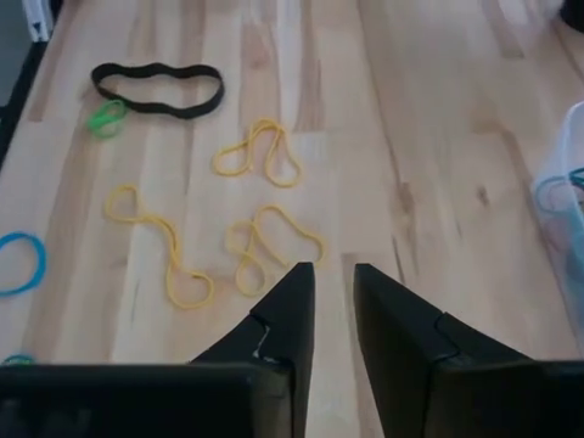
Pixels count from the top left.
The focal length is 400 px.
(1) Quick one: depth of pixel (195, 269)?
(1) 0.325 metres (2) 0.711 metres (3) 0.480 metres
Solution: (1)
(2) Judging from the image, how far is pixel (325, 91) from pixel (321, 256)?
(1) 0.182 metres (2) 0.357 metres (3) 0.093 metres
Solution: (1)
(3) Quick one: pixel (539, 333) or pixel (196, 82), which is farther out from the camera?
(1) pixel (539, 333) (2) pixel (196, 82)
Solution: (2)
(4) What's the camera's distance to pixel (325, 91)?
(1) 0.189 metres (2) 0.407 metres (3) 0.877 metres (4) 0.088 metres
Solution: (2)
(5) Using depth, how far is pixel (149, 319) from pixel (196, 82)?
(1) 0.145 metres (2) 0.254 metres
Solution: (2)
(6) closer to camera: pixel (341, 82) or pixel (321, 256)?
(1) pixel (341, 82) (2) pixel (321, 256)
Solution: (2)
